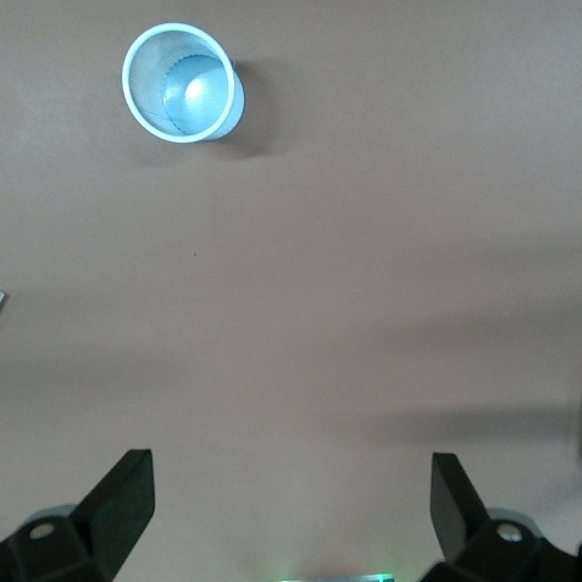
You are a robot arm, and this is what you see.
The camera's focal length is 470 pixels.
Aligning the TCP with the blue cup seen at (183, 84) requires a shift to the left.
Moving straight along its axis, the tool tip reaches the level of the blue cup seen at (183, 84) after 33.1 centimeters.
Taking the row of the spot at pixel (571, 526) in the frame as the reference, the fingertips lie above it.
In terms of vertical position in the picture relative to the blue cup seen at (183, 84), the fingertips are further down.
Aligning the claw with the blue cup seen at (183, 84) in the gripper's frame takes 13.0 centimeters to the left and 22.8 centimeters up.
